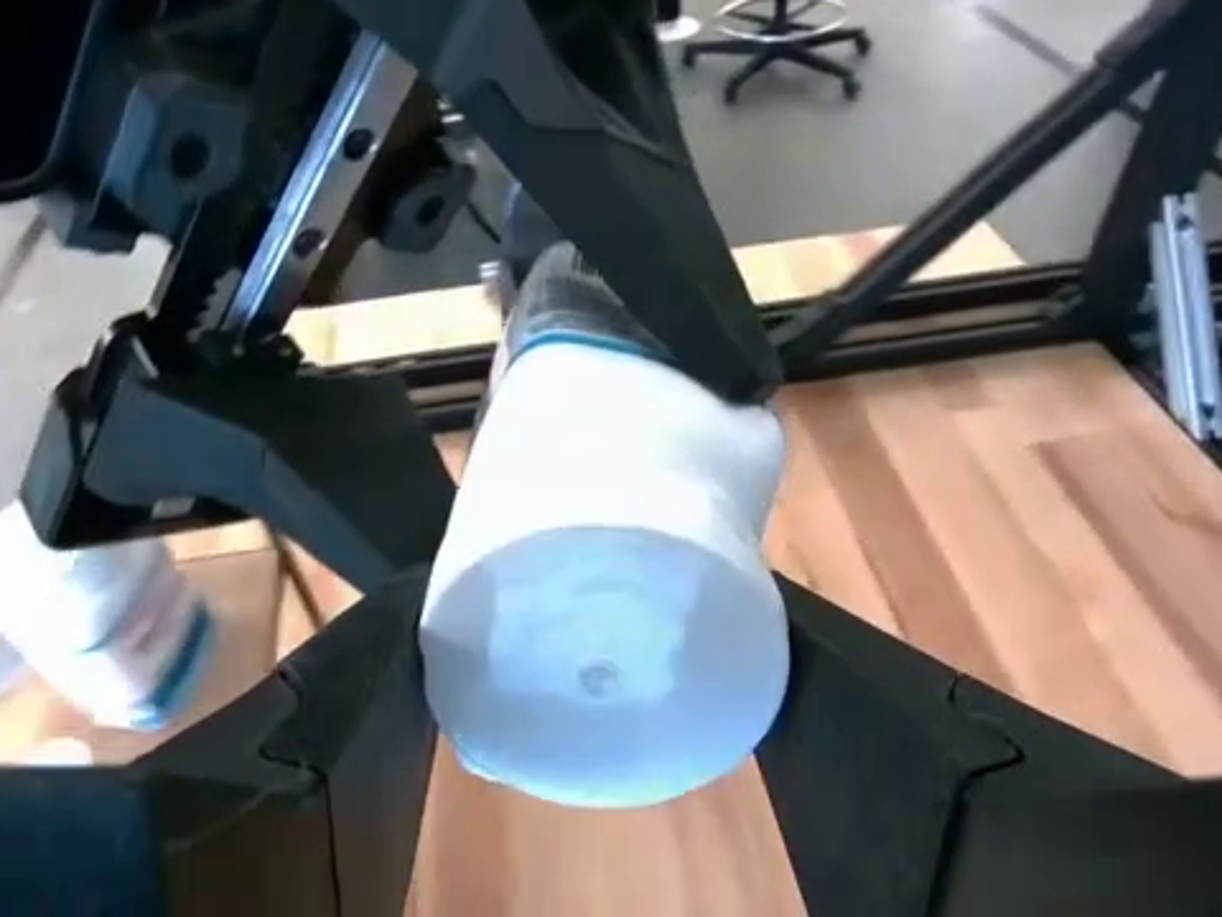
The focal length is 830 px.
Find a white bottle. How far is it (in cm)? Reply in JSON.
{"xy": [604, 622], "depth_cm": 8.4}
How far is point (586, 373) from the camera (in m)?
0.11
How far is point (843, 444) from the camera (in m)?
0.54
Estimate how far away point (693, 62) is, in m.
3.08
